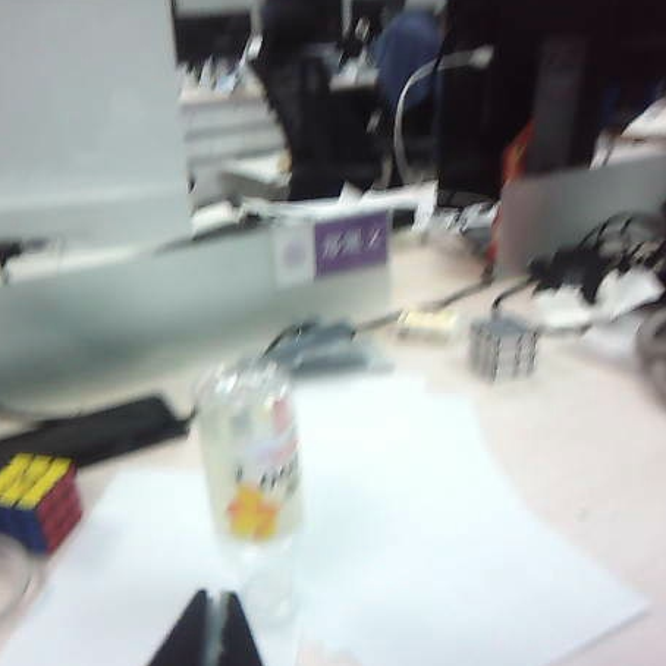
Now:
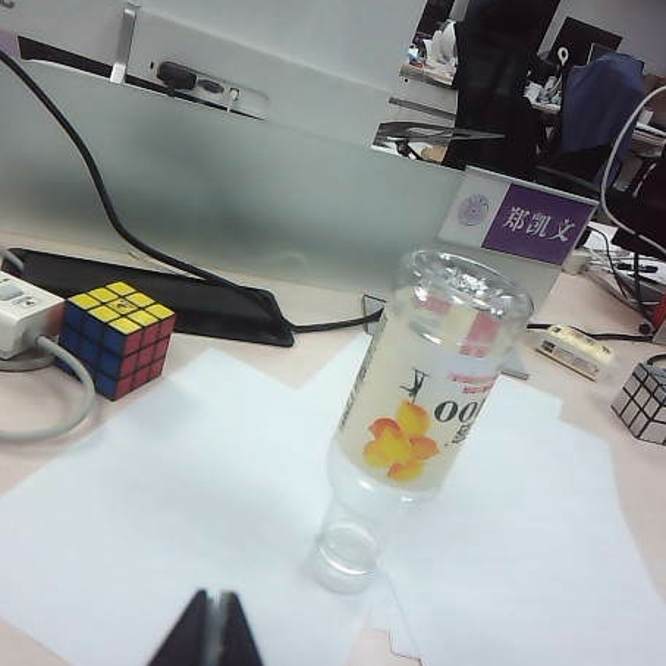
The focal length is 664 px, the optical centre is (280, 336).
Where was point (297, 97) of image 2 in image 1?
[114, 220]
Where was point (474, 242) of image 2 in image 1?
[307, 277]
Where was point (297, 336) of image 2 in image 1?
[190, 423]
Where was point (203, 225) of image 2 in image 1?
[78, 363]
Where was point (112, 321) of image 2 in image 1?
[17, 503]
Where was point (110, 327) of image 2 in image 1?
[18, 509]
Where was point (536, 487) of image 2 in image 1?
[415, 466]
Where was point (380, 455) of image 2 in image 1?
[243, 527]
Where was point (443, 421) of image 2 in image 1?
[271, 487]
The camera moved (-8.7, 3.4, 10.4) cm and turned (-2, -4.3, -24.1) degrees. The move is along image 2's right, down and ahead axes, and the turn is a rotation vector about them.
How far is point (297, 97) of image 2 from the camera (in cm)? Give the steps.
In image 1: (114, 220)
Lens distortion: small
Without the rotation = (114, 220) rotated by (2, 4.3, 24.1) degrees = (229, 151)
Shift in x = 229 - 297 = -68 px
Pixels from centre = 229 - 280 = -51 px
Depth = (focal length · move right - pixels from centre · move ahead) / shift = (664 · (-8.7) - (-51) · 10.4) / (-68) = (-5776.8 - (-530.4)) / (-68) = -5246.4 / (-68) = 77.2 cm
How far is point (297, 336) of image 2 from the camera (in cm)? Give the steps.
In image 1: (190, 423)
Lens distortion: small
Without the rotation = (190, 423) rotated by (2, 4.3, 24.1) degrees = (217, 366)
Shift in x = 217 - 297 = -80 px
Pixels from centre = 217 - 280 = -63 px
Depth = (focal length · move right - pixels from centre · move ahead) / shift = (664 · (-8.7) - (-63) · 10.4) / (-80) = (-5776.8 - (-655.2)) / (-80) = -5121.6 / (-80) = 64.0 cm
